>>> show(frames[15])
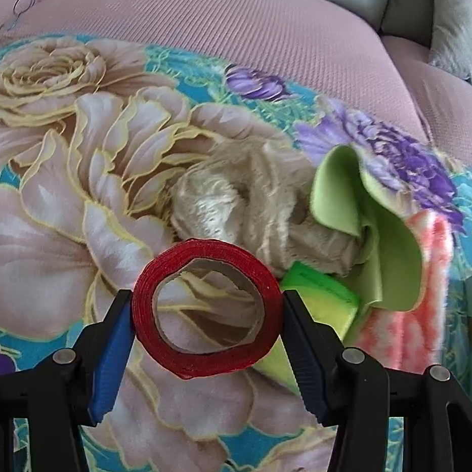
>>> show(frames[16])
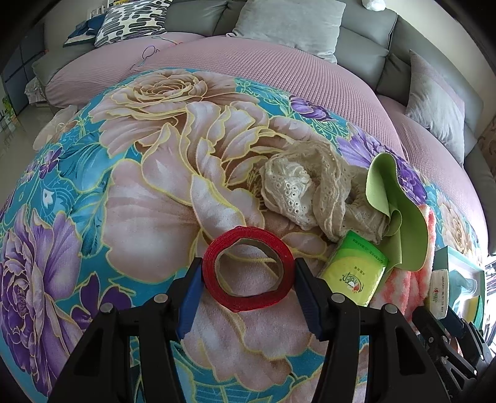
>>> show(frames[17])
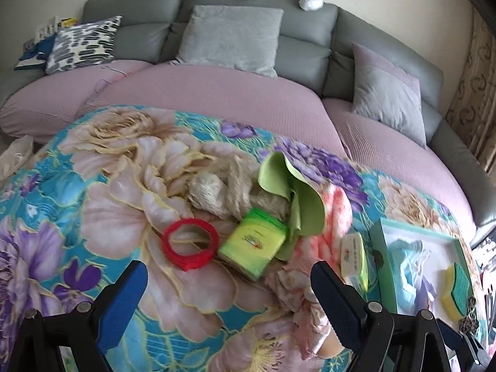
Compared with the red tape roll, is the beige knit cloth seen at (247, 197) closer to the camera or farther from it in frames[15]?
farther
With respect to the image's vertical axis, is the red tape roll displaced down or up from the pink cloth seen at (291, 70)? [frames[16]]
down
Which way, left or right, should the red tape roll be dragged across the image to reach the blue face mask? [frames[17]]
right
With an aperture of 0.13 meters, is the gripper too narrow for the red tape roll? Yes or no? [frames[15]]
no
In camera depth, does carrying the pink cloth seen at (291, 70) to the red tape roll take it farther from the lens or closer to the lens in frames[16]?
closer
